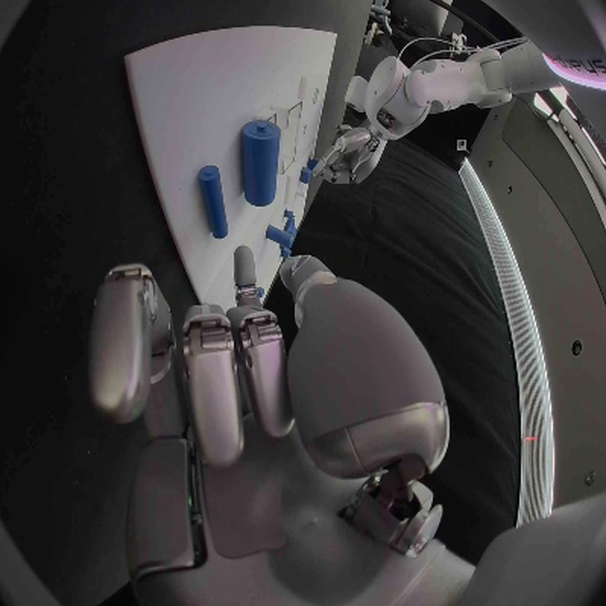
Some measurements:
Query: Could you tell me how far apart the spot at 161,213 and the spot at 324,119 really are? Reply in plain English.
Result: I get 44.3 cm.
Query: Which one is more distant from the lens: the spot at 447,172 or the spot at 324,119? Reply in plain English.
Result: The spot at 447,172 sits farther back.
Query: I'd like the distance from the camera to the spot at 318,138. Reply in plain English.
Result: I'd say 41.6 cm.
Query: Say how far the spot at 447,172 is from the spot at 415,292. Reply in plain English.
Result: roughly 203.7 cm
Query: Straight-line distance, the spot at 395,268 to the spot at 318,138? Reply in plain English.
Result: About 88.2 cm, straight-line.
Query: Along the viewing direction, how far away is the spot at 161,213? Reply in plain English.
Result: Approximately 10.5 cm.
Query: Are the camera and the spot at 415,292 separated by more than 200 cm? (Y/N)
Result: N
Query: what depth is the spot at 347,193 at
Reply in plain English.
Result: The depth is 133.7 cm.
